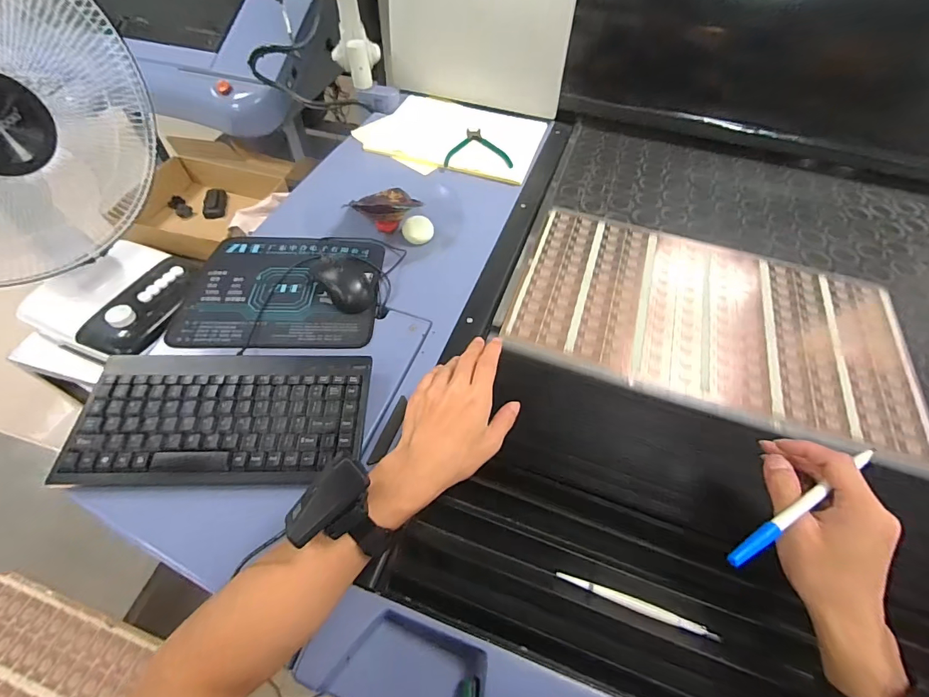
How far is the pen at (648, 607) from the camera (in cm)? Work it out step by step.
Opposite edges: (555, 573), (720, 639)
Real span across the view: about 16.6 cm
Span in the image = sqrt((720 - 555)^2 + (639 - 573)^2) = 178 px
Focal length: about 420 px
Distance from the camera = focal length * real span / span in the image = 420 * 16.6 / 178 = 39.2 cm
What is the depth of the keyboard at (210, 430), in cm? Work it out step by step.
Opposite edges: (76, 420), (365, 420)
Real span across the view: about 31.0 cm
Span in the image = 365 - 76 = 289 px
Distance from the camera = focal length * real span / span in the image = 420 * 31.0 / 289 = 45.1 cm
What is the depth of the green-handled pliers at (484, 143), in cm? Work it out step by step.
Opposite edges: (442, 164), (513, 164)
Real span across the view: about 13.7 cm
Span in the image = 513 - 442 = 71 px
Distance from the camera = focal length * real span / span in the image = 420 * 13.7 / 71 = 81.0 cm
